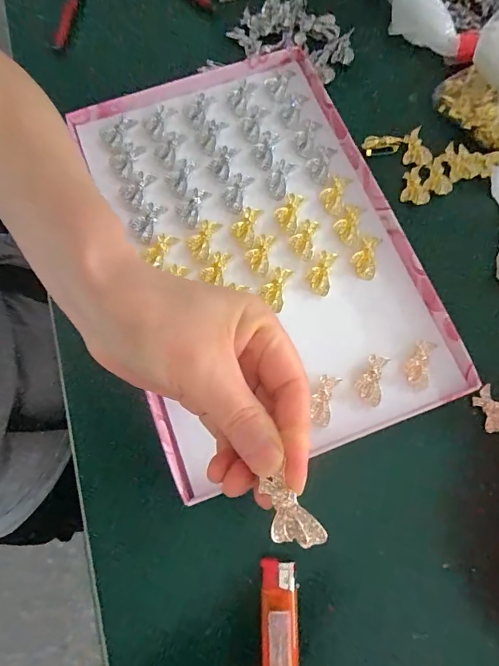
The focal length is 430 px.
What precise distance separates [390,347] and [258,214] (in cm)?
12.9

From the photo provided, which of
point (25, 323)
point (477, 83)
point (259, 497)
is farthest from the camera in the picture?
point (25, 323)

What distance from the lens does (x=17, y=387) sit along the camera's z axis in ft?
1.206

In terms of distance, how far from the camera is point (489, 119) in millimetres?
313

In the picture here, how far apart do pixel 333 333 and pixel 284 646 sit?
0.180 m

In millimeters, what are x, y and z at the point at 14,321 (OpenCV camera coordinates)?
(-196, -10, 354)

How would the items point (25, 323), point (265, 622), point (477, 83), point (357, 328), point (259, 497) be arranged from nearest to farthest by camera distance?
1. point (259, 497)
2. point (265, 622)
3. point (357, 328)
4. point (477, 83)
5. point (25, 323)

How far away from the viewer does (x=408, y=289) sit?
0.278m

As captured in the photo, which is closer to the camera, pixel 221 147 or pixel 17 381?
pixel 221 147

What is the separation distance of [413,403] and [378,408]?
0.022m

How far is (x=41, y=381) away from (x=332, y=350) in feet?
0.841

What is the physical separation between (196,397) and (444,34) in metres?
0.352

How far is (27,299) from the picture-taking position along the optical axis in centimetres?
34.9

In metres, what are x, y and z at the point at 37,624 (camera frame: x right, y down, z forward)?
(-0.473, 0.650, 0.948)

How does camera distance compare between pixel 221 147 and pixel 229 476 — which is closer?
pixel 229 476

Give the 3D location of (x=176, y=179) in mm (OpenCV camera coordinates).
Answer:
(-53, -111, 307)

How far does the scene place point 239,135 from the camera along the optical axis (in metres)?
0.320

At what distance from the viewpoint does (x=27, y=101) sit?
0.248 metres

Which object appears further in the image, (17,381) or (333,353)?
(17,381)

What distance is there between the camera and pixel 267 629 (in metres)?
0.231

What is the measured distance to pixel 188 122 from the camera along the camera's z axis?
0.320 metres

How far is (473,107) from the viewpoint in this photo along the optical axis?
1.045 ft

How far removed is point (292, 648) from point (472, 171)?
1.098 feet
